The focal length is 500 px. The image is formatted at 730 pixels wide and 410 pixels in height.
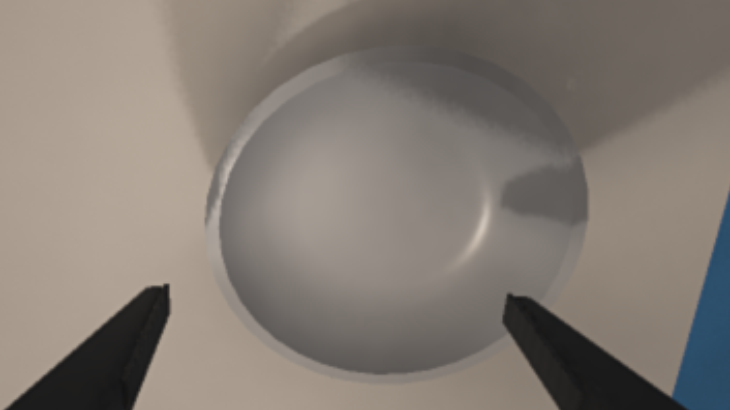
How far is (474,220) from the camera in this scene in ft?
0.411

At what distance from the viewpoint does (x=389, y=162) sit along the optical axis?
116 millimetres

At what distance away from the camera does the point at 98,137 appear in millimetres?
109

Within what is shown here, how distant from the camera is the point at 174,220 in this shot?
121mm

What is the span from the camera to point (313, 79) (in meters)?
0.092

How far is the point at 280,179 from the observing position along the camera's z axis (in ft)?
0.373

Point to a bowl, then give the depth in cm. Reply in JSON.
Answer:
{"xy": [393, 214], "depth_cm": 12.2}
